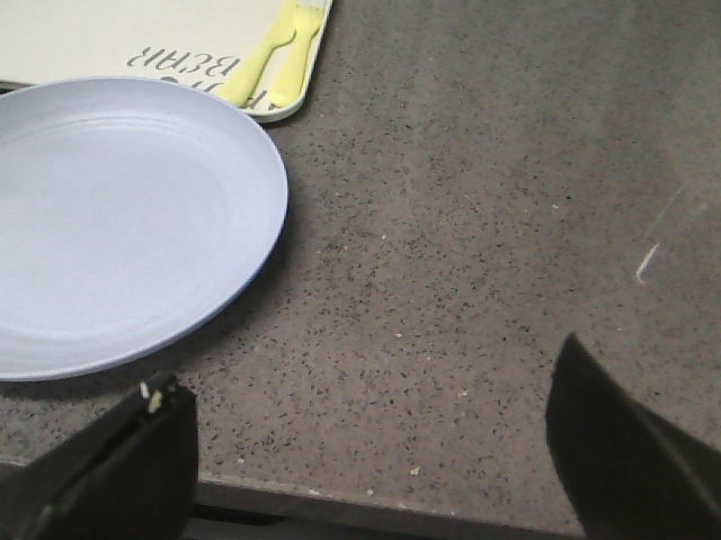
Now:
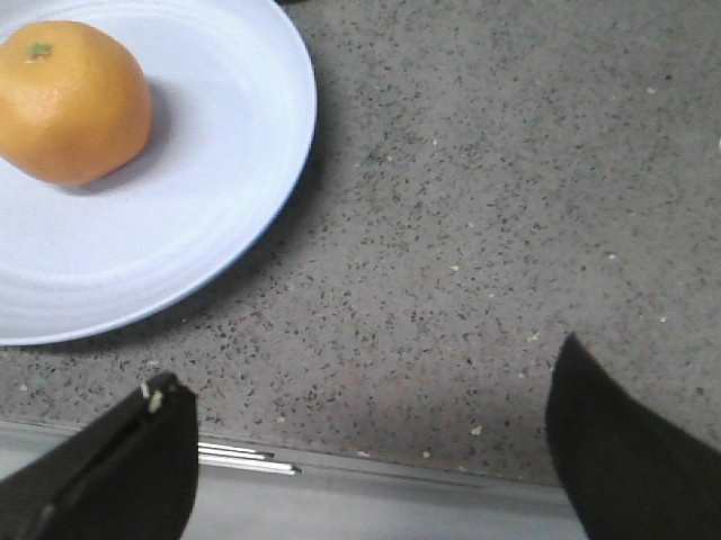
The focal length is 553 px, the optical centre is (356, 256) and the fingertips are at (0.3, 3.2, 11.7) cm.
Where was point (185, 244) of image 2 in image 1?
[165, 308]
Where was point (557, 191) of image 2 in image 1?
[482, 278]
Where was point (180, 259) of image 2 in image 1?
[160, 320]
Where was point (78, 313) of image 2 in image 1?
[62, 360]
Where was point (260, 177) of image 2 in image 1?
[236, 255]
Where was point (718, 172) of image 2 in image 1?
[609, 269]
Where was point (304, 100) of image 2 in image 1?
[278, 196]
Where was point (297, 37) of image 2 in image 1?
[274, 148]
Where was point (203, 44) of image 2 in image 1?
[193, 154]
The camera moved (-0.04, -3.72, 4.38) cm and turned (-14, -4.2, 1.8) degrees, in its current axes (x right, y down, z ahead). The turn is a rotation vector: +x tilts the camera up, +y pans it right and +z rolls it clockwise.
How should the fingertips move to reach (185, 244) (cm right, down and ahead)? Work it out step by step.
Match in image 1: (165, 308)
Lens distortion: small
Without the rotation = (165, 308) rotated by (14, 4.2, -1.8) degrees = (208, 178)
Disparity in y = 178 - 244 = -66 px
Pixels from centre = 178 - 256 = -78 px
Depth = (focal length * move down - pixels from centre * move ahead) / disparity = (553 * (-3.72) - (-78) * 4.38) / (-66) = (-2057.16 - (-341.64)) / (-66) = -1715.52 / (-66) = 26.0 cm
Right of the camera = (x - centre x) * depth / focal length = (185 - 356) * 26.0 / 553 = -8.0 cm
Down from the camera = (y - centre y) * depth / focal length = (244 - 256) * 26.0 / 553 = -0.6 cm
From the fingertips = (right, down, depth) - fingertips = (-8.0, -0.6, 26.0) - (0.3, 3.2, 11.7) = (-8.3, -3.8, 14.3) cm
Would the fingertips close on that exact spot? no
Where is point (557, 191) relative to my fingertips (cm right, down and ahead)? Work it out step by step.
Match in image 1: (482, 278)
Lens distortion: small
Without the rotation = (482, 278) rotated by (14, 4.2, -1.8) degrees = (527, 135)
Disparity in y = 135 - 191 = -56 px
Pixels from centre = 135 - 256 = -121 px
Depth = (focal length * move down - pixels from centre * move ahead) / disparity = (553 * (-3.72) - (-121) * 4.38) / (-56) = (-2057.16 - (-529.98)) / (-56) = -1527.18 / (-56) = 27.3 cm
Right of the camera = (x - centre x) * depth / focal length = (557 - 356) * 27.3 / 553 = 9.9 cm
Down from the camera = (y - centre y) * depth / focal length = (191 - 256) * 27.3 / 553 = -3.2 cm
From the fingertips = (right, down, depth) - fingertips = (9.9, -3.2, 27.3) - (0.3, 3.2, 11.7) = (9.6, -6.4, 15.6) cm
Would the fingertips close on that exact spot? no
